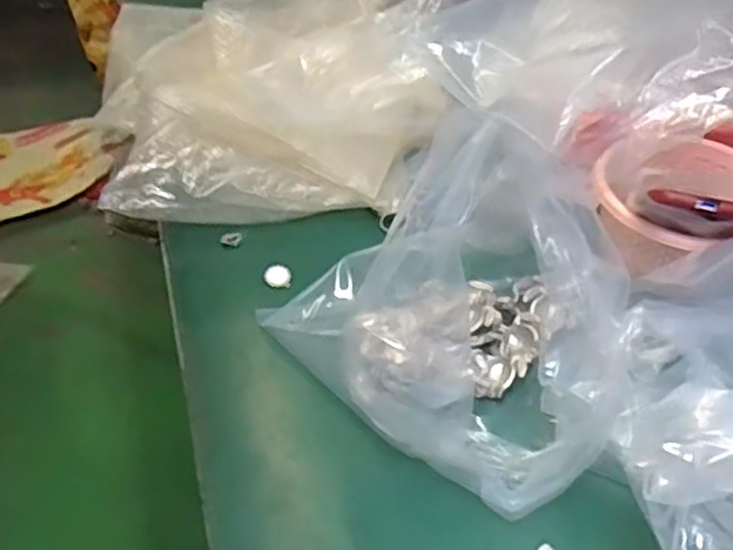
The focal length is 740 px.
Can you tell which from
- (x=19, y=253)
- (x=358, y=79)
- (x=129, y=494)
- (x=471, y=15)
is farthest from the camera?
(x=19, y=253)

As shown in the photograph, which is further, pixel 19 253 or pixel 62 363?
pixel 19 253

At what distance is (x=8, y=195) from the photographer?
1667 mm

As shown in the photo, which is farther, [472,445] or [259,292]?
[259,292]

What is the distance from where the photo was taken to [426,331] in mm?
560

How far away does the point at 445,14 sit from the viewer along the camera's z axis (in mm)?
701

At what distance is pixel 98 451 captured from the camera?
1.240m

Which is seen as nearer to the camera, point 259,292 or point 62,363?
point 259,292

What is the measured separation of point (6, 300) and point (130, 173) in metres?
1.016

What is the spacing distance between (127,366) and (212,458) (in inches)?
36.49

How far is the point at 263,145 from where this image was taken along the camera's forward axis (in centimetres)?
67.6

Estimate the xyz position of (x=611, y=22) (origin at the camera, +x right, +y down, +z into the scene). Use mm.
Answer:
(205, -211, 620)

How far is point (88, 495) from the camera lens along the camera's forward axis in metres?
1.191

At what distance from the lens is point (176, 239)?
64.5cm

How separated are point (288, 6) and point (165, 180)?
389 mm

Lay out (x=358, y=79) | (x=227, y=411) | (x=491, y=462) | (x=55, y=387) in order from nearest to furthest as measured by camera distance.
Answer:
(x=491, y=462) → (x=227, y=411) → (x=358, y=79) → (x=55, y=387)

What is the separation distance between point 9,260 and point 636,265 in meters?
1.439

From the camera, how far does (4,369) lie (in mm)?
1376

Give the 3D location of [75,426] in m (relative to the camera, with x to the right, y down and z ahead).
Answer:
(-0.501, 0.260, 1.278)

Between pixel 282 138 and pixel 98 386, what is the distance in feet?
2.774

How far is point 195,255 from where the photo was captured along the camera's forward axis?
0.639m

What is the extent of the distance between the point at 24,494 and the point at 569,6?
3.530 feet

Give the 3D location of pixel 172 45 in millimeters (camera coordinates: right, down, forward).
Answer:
(-229, -271, 875)
